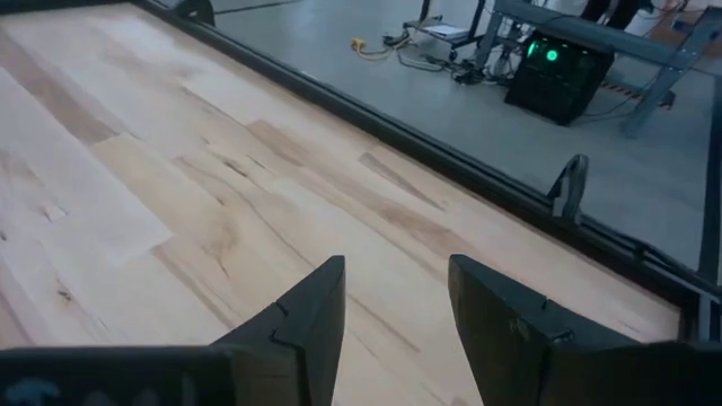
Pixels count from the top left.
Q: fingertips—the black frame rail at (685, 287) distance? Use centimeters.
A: 30.3 cm.
